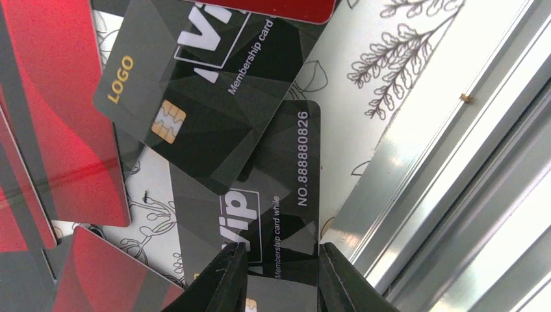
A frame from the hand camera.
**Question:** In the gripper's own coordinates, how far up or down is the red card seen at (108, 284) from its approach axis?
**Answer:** In the gripper frame, the vertical correction needed to align with the red card seen at (108, 284) is 31 mm down.

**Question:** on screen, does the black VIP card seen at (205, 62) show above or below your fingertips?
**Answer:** In the picture, the black VIP card seen at (205, 62) is above the fingertips.

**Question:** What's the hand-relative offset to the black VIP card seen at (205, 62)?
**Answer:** The black VIP card seen at (205, 62) is 22 mm left, 62 mm up and 9 mm forward.

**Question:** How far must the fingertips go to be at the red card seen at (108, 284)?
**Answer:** About 82 mm from the red card seen at (108, 284).

